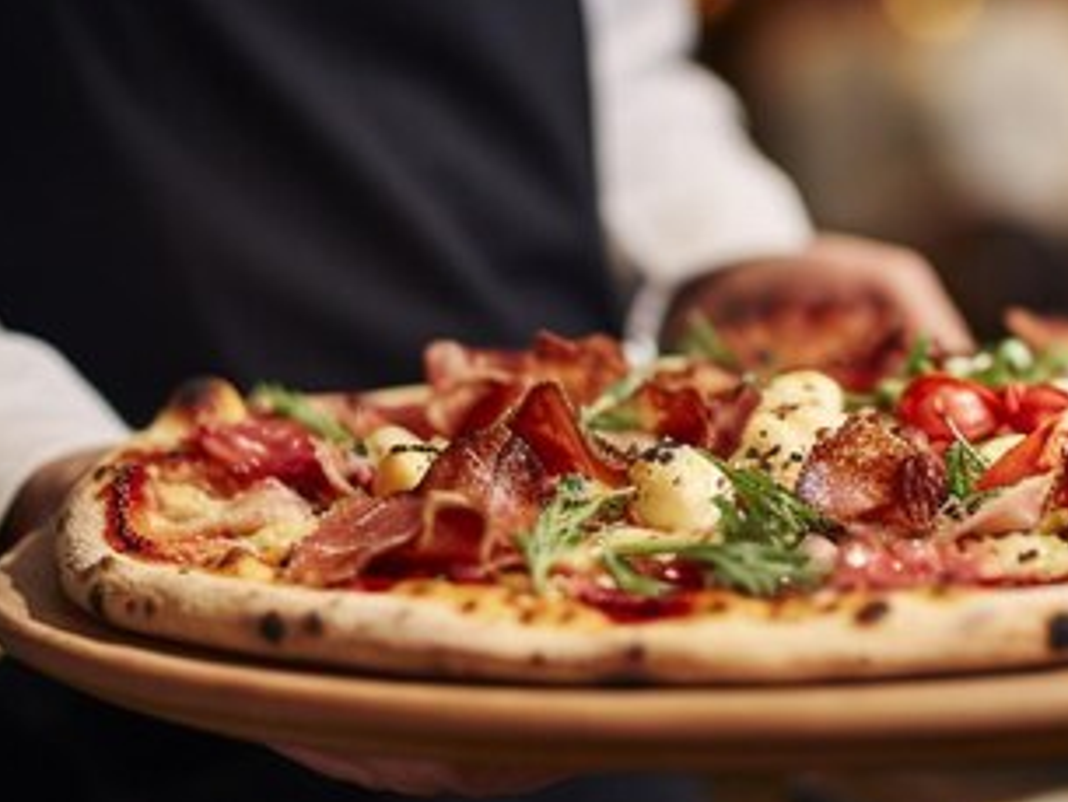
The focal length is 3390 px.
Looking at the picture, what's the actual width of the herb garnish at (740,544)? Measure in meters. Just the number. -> 0.031
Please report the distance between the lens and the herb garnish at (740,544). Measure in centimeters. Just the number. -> 76.6
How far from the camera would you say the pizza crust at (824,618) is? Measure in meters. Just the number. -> 0.720
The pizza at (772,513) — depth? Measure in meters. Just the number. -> 0.786
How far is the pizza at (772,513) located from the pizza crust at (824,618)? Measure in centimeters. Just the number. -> 7.0
